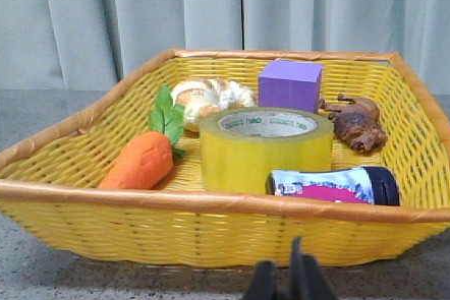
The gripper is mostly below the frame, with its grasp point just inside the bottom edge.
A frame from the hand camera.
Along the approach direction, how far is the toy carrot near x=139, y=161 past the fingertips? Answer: around 26.4 centimeters
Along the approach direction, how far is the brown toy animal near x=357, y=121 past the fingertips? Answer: around 36.4 centimeters
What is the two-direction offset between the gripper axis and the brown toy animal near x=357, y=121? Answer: right: 7.1 centimeters, then down: 6.3 centimeters
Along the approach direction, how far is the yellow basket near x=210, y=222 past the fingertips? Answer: around 13.7 centimeters
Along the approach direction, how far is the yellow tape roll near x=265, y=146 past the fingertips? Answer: around 24.4 centimeters
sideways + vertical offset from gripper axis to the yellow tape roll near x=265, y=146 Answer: left: 1.4 centimeters, then down: 4.7 centimeters
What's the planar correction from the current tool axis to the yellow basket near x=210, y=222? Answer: left: 4.0 centimeters, then down: 5.2 centimeters
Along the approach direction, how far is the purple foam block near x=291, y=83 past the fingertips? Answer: around 40.1 centimeters
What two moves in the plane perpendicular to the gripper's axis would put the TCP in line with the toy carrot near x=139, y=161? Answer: left: 11.1 centimeters, then down: 6.6 centimeters
